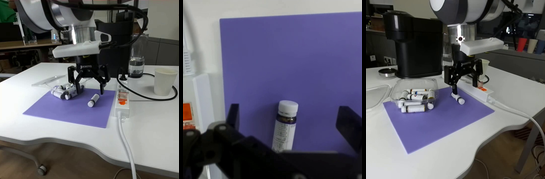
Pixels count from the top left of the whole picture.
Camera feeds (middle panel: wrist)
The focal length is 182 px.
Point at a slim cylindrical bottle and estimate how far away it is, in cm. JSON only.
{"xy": [285, 128], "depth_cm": 20.7}
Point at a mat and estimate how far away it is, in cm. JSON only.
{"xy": [314, 50], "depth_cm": 20.8}
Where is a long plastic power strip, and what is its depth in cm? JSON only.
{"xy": [202, 104], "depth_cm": 20.7}
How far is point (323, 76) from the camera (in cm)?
21.3
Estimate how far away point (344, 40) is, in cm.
20.2
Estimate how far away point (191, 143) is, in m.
0.099
